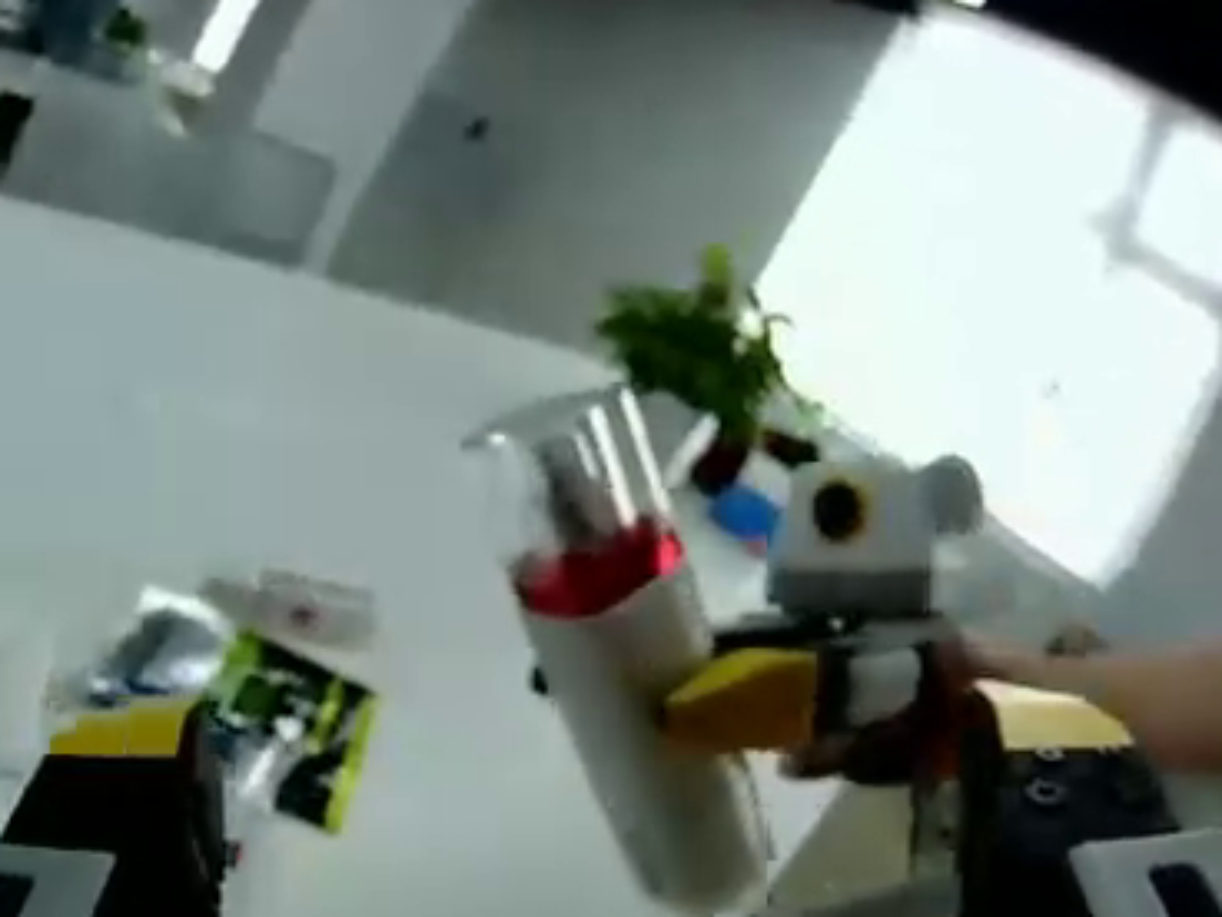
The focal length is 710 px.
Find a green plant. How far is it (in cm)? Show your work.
Location: (695, 347)
Edges: (654, 286), (758, 416)
Span in the image = sqrt((758 - 654)^2 + (416 - 286)^2) = 166 px
Actual span ≈ 28.2 cm
Depth = focal length * actual span / span in the image = 710 * 28.2 / 166 = 120.6 cm
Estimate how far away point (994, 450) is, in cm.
206.9
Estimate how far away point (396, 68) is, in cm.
262.7
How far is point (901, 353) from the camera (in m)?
2.268
